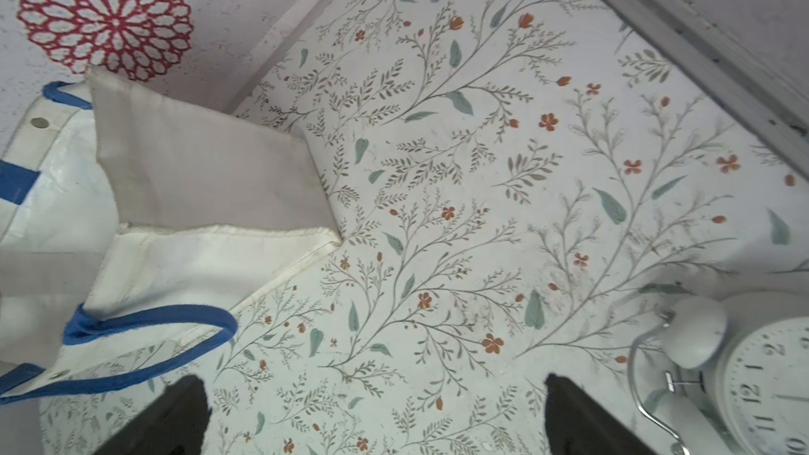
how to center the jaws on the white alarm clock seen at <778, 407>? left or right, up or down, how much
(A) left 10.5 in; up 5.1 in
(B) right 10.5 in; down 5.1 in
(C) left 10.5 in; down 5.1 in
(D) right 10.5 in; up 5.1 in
B
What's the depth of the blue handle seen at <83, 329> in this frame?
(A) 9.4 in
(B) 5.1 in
A
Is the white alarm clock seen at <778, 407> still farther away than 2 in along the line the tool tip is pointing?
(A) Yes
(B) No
A
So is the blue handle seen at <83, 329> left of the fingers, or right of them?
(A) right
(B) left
B
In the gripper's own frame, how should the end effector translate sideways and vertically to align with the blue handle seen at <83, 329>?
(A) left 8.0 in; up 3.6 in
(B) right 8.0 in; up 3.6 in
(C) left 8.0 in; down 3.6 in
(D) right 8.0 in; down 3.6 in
C
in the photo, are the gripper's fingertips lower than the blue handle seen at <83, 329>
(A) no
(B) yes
B
